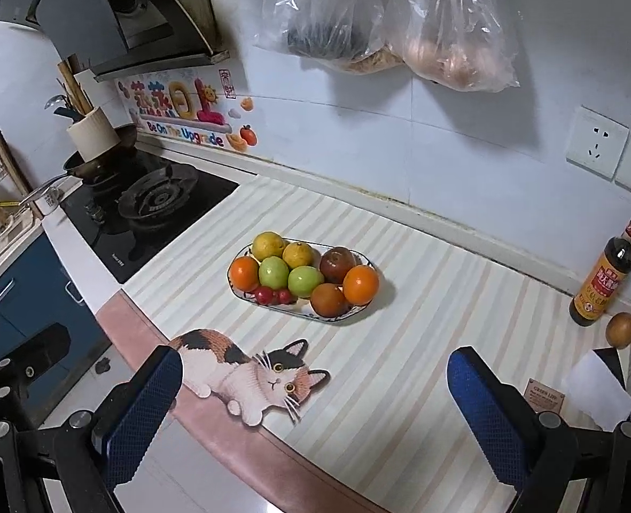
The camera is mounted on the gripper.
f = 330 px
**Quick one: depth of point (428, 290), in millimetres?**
564 millimetres.

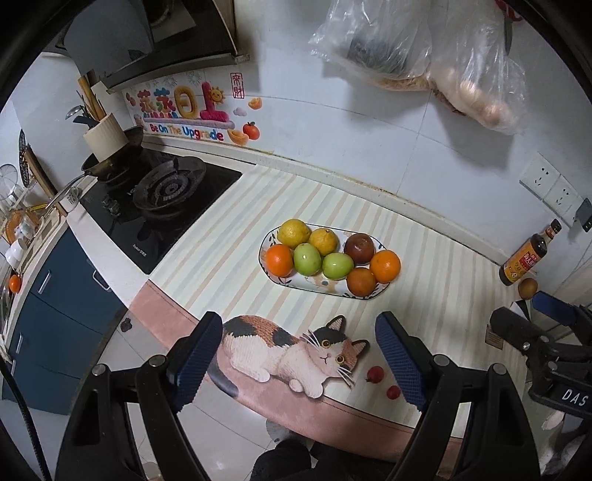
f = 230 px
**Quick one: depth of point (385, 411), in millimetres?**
312 millimetres.

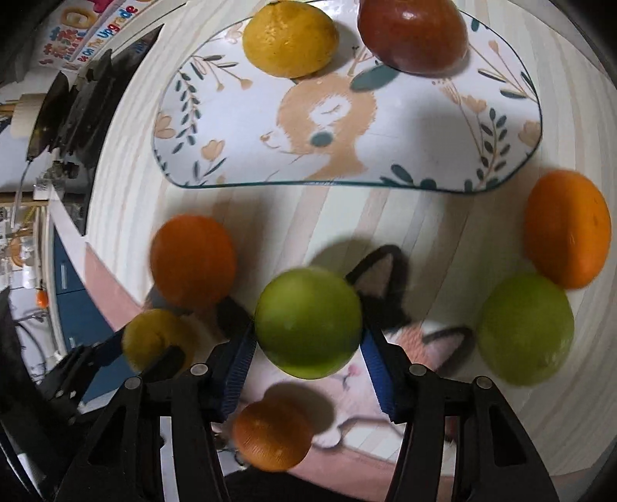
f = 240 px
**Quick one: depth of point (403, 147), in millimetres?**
110 millimetres.

